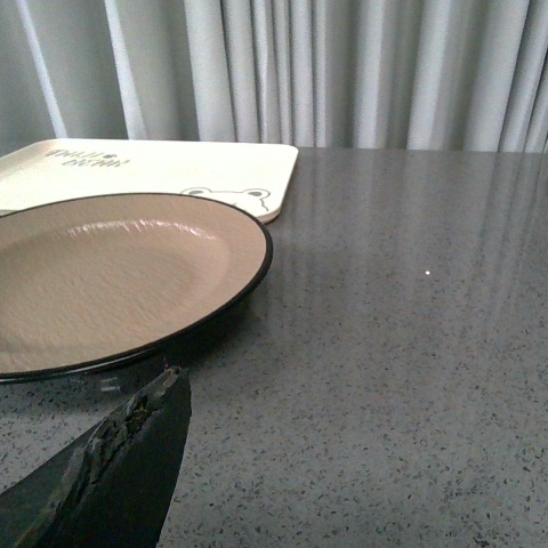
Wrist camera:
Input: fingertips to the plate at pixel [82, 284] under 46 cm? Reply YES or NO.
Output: YES
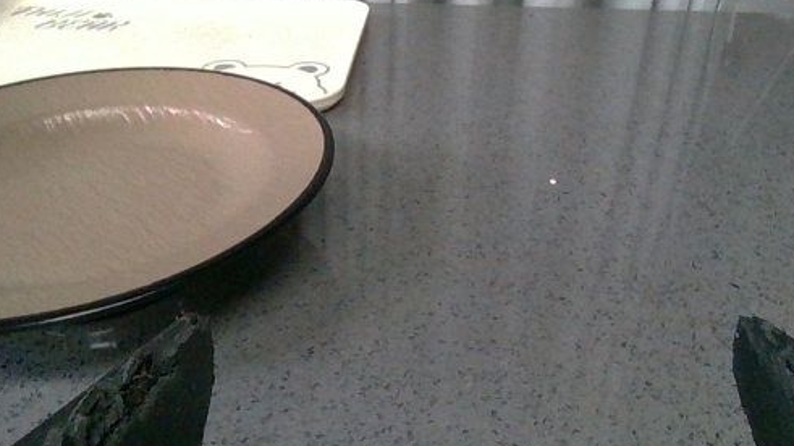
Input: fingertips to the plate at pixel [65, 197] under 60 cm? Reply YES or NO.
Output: YES
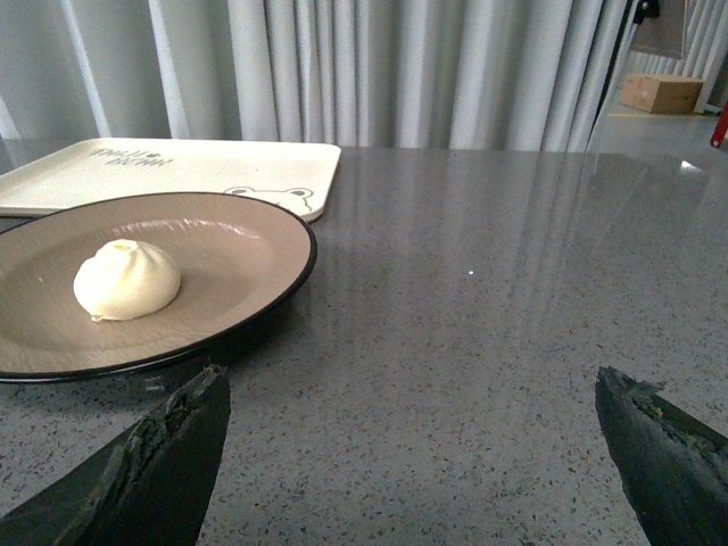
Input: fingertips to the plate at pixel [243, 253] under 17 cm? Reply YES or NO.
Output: NO
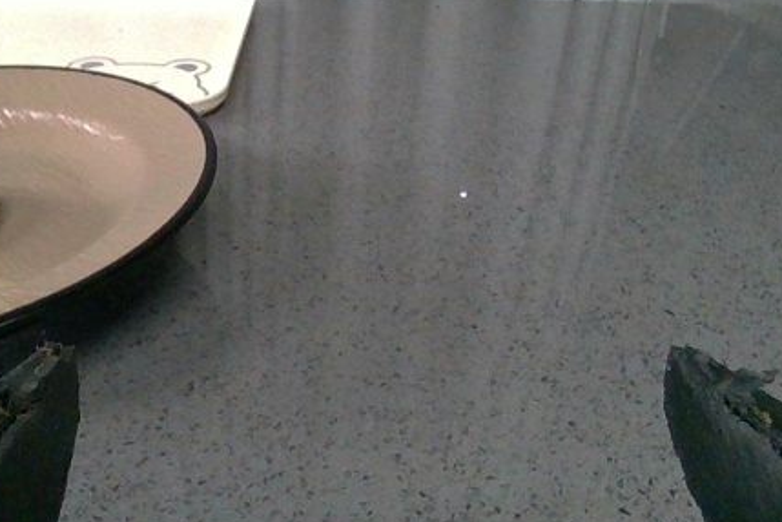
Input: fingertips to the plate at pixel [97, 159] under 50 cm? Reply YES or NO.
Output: YES
